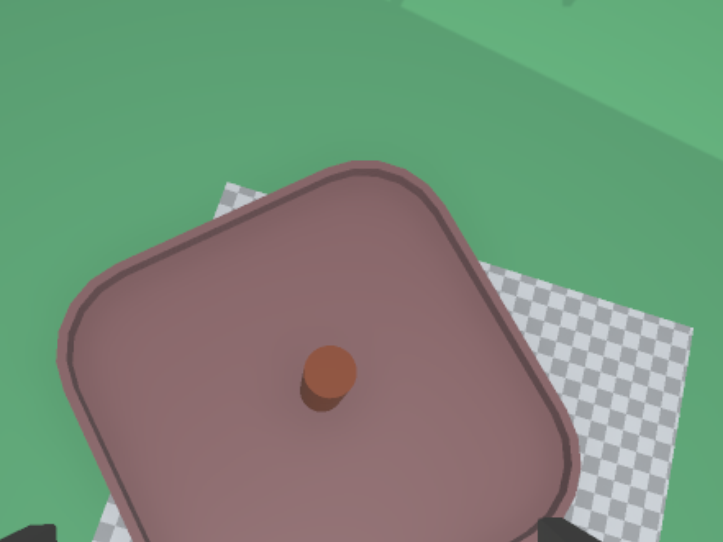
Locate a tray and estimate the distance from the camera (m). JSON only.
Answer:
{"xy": [291, 474], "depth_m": 0.405}

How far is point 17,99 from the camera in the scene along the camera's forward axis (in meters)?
0.461

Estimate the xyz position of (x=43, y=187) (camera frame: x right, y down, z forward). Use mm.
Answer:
(-214, -56, 444)

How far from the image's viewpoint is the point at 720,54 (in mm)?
539

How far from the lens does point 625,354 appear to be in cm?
45.6

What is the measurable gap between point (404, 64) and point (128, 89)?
0.657 ft

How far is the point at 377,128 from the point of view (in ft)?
1.594

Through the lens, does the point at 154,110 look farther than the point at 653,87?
No

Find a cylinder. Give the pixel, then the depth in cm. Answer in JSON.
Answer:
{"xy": [327, 377], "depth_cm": 34.2}

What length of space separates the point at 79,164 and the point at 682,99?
1.476 feet

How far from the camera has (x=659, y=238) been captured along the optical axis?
0.486 m

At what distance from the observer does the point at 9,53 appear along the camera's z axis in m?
0.470

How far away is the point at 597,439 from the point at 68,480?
0.339 meters

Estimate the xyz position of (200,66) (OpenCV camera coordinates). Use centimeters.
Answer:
(-11.6, -14.7, 48.4)

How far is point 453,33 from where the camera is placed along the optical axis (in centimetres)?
51.7

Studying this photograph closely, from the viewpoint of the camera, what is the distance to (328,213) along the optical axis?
45.8 centimetres

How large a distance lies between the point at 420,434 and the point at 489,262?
5.12 inches
